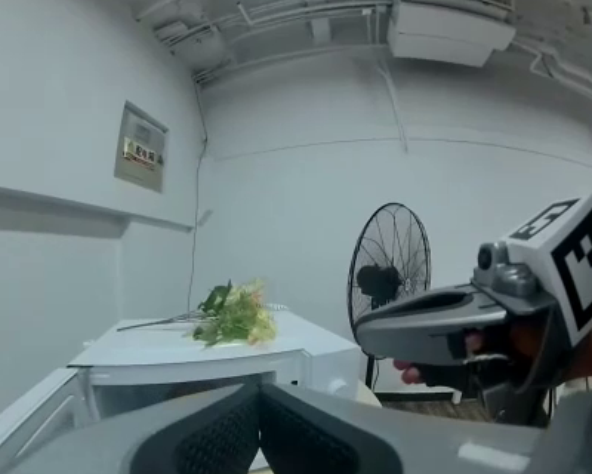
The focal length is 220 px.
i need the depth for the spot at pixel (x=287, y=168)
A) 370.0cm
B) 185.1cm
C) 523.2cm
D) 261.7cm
B) 185.1cm

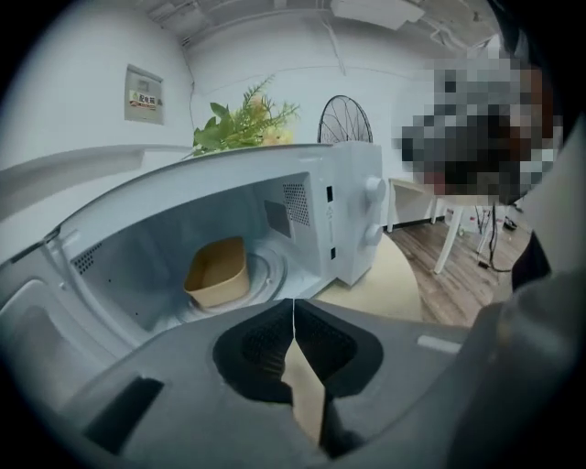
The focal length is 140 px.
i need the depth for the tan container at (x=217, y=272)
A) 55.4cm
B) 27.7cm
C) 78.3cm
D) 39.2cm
B) 27.7cm

